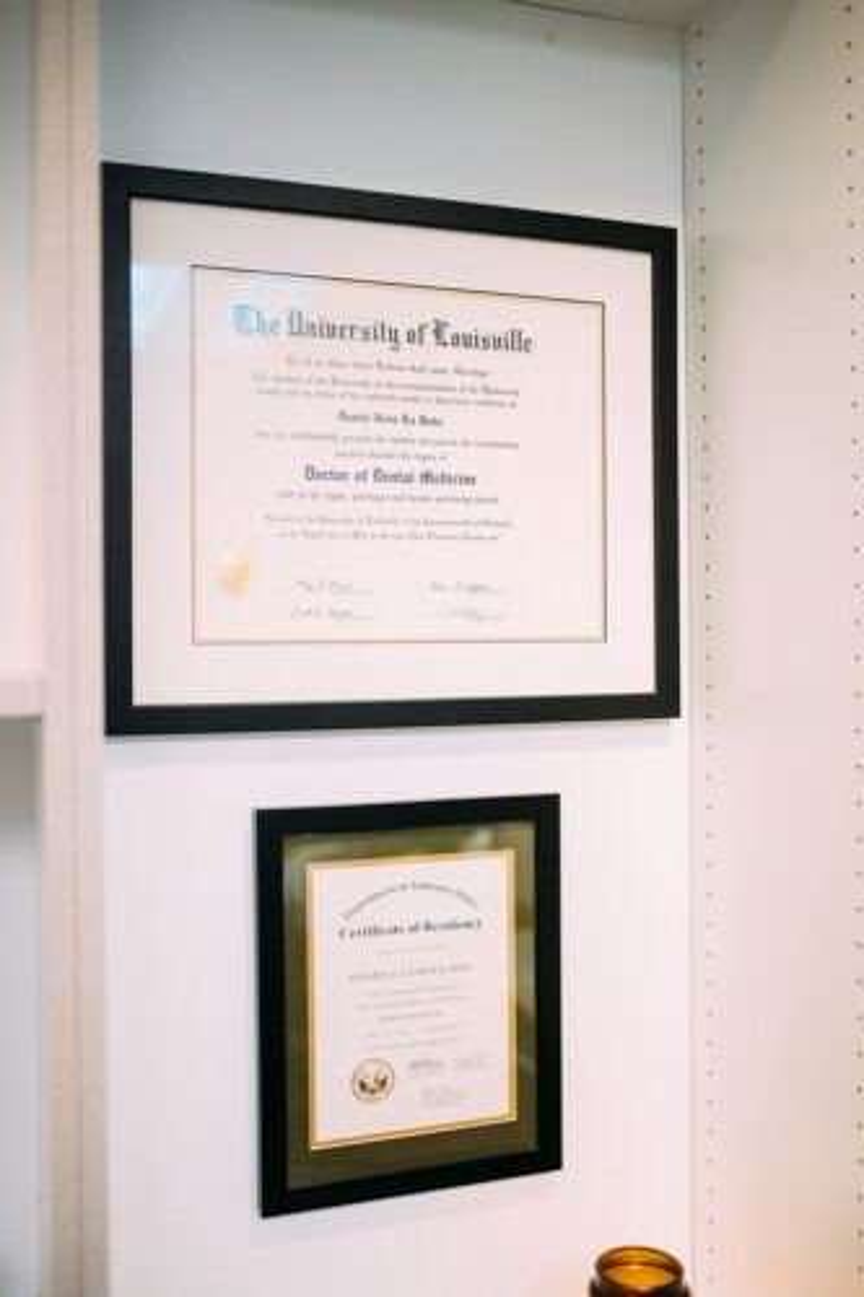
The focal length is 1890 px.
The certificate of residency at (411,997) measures 196 millimeters across.
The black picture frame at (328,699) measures 584 millimeters across.
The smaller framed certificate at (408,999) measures 283 millimeters across.
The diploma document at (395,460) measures 392 millimeters across.
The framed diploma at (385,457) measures 565 millimeters across.
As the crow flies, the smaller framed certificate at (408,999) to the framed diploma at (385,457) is 515 millimeters.
